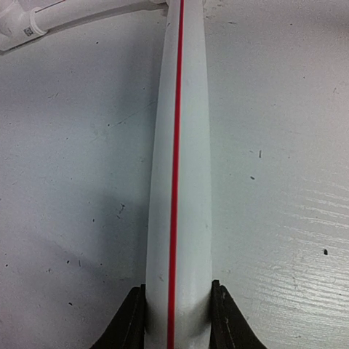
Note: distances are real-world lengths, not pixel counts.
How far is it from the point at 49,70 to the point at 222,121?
6.17 inches

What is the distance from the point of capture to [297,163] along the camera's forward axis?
11.0 centimetres

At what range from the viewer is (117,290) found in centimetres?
10.5

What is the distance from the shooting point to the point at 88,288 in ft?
0.353

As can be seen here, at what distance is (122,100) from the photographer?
148 mm

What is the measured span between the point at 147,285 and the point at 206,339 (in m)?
0.031

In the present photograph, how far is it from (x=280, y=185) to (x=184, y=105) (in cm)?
5.9

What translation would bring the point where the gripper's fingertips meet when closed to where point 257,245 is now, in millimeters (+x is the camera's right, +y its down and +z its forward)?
(33, -19, 6)

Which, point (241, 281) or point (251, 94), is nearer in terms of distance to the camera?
point (241, 281)

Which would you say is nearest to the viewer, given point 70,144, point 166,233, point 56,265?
point 166,233

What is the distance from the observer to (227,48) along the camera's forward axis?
0.150 meters

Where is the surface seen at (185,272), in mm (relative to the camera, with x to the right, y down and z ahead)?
(4, 36, 86)

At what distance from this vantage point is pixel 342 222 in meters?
0.095

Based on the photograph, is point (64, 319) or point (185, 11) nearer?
point (64, 319)

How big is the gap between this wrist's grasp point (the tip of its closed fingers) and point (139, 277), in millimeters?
22

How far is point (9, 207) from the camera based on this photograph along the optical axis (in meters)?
0.136

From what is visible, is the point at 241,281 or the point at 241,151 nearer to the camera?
the point at 241,281

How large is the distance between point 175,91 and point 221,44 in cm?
6.7

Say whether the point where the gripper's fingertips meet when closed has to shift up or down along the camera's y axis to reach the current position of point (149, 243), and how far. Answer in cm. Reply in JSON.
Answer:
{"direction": "up", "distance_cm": 2.2}

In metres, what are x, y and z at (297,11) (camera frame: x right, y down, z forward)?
(0.101, -0.135, 0.156)

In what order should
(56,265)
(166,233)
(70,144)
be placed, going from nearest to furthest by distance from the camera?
(166,233), (56,265), (70,144)

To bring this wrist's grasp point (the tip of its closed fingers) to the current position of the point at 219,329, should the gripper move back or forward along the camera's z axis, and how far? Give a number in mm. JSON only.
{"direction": "back", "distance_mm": 23}

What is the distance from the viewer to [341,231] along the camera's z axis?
0.094m

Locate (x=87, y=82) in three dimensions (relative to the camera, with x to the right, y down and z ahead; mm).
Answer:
(-63, -67, 164)

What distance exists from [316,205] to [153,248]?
0.247 feet

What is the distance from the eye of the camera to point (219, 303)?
81mm

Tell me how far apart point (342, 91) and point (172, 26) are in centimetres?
11.6
